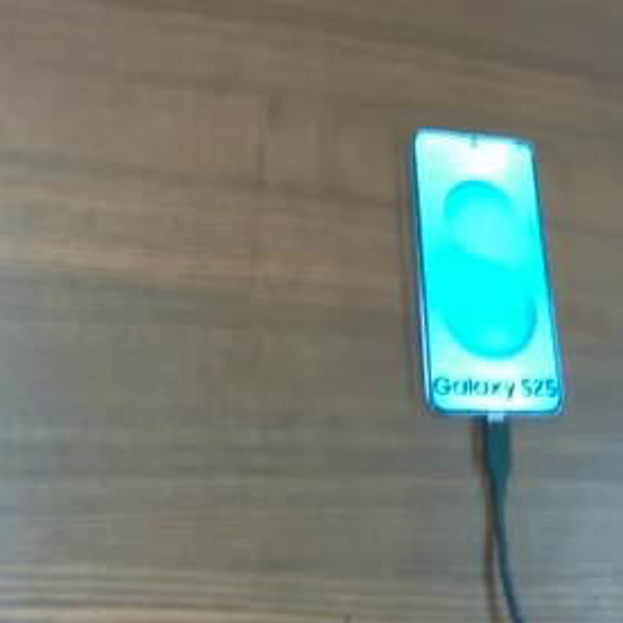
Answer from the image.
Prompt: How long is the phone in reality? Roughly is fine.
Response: 147mm

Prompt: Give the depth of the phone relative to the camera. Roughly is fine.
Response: 360mm

